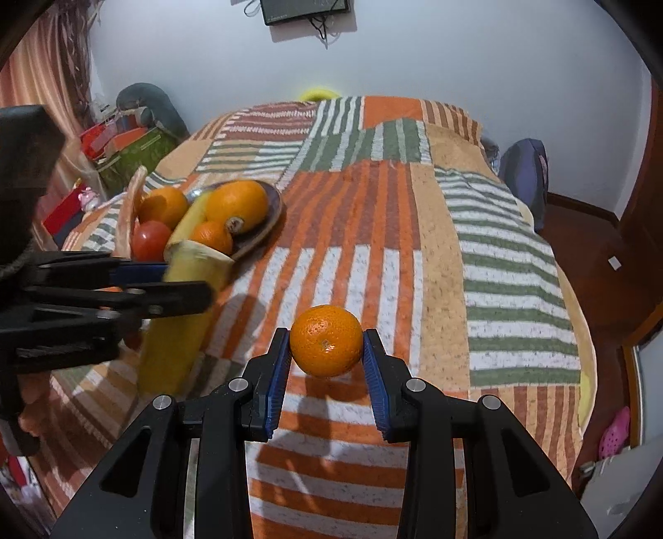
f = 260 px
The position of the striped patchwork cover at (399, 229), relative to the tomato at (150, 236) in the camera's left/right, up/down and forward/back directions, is 23.5 centimetres right, 0.4 centimetres up and 1.3 centimetres forward.
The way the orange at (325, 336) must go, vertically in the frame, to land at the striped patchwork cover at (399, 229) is up.
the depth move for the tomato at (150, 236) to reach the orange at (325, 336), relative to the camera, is closer
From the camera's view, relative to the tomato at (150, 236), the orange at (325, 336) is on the right.
